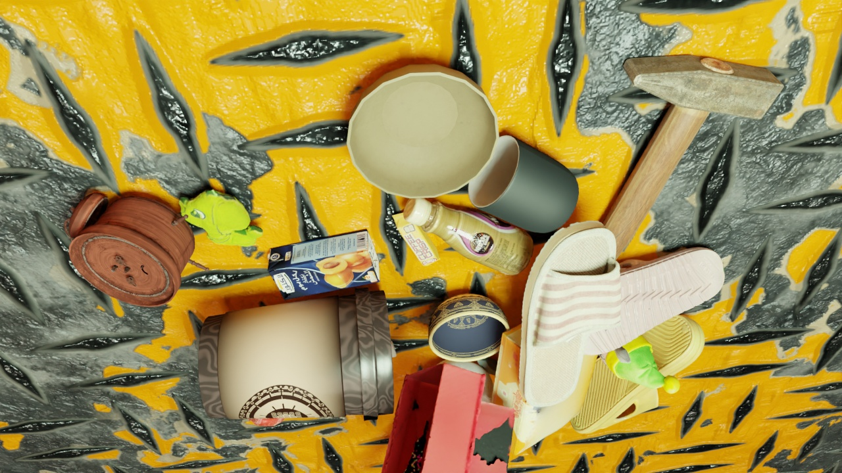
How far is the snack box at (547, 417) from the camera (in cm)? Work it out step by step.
Edges: (518, 325), (514, 454)
Physical size ≈ 18.6 cm
Size in pixels = sqrt((518 - 514)^2 + (454 - 325)^2) = 129 px
Focal length ≈ 600 px
Depth = focal length * physical size / size in pixels = 600 * 18.6 / 129 = 86.5 cm
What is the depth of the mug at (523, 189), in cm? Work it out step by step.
Edges: (485, 166), (573, 212)
Physical size ≈ 11.2 cm
Size in pixels = sqrt((573 - 485)^2 + (212 - 166)^2) = 99 px
Depth = focal length * physical size / size in pixels = 600 * 11.2 / 99 = 67.9 cm
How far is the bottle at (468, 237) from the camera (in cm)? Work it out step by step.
Edges: (405, 205), (530, 259)
Physical size ≈ 16.3 cm
Size in pixels = sqrt((530 - 405)^2 + (259 - 205)^2) = 136 px
Depth = focal length * physical size / size in pixels = 600 * 16.3 / 136 = 71.9 cm
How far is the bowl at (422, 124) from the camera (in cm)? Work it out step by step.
Edges: (347, 132), (498, 132)
Physical size ≈ 15.5 cm
Size in pixels = 498 - 347 = 151 px
Depth = focal length * physical size / size in pixels = 600 * 15.5 / 151 = 61.6 cm
